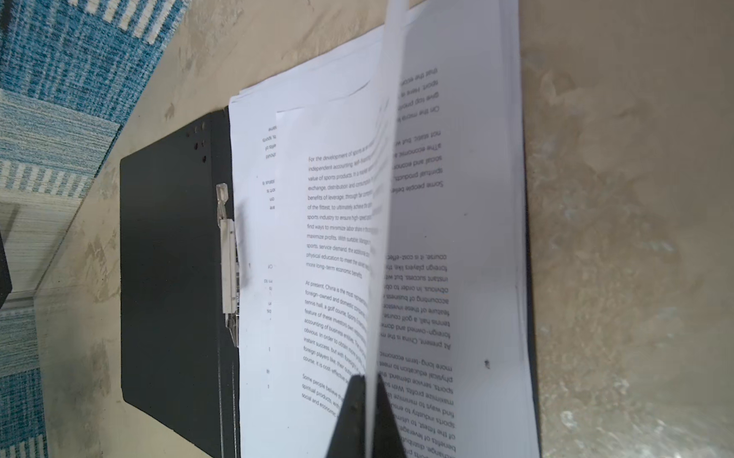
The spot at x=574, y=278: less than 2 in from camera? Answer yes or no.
No
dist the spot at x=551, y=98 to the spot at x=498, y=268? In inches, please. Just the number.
3.1
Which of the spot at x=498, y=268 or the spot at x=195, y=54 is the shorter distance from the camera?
spot at x=498, y=268
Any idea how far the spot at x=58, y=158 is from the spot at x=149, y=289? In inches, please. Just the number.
11.1
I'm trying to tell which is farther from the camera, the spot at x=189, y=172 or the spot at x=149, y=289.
spot at x=149, y=289
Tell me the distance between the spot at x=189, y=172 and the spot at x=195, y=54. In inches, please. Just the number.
4.6
